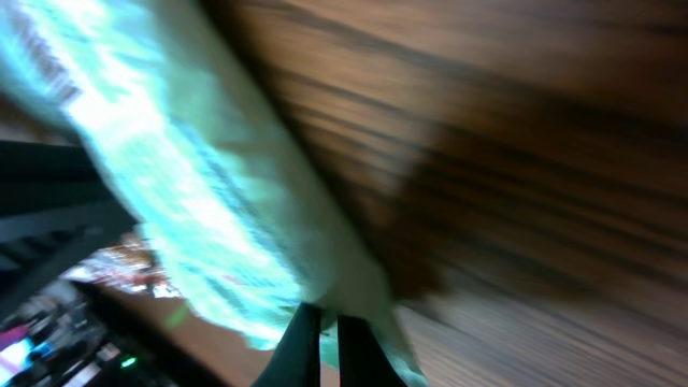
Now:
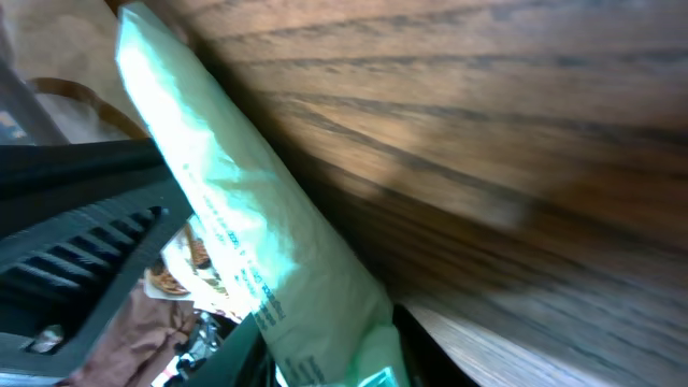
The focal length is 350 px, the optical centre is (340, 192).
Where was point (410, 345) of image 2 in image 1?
on the gripper
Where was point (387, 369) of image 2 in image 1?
moved
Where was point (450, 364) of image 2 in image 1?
on the gripper
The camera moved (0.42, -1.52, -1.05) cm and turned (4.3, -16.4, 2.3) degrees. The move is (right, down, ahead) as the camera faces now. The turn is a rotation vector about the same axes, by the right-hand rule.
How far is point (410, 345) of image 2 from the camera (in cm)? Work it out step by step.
Match in image 1: it moves with the camera, so can't triangulate
Depth by eye: about 6.8 cm
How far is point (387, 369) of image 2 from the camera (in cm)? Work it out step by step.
Match in image 1: it moved, so can't triangulate
Depth by eye: about 7.0 cm
